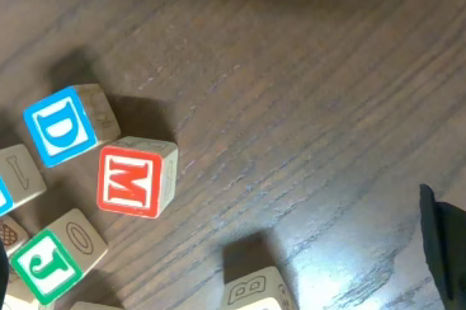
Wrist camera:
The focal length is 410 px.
In which horizontal direction must the blue-faced cube at (71, 122) be translated to be centred in the frame?
right
Would the blue-faced cube at (71, 122) be narrow enough to fit between fingers spread 5 cm apart? Answer yes or no.
yes
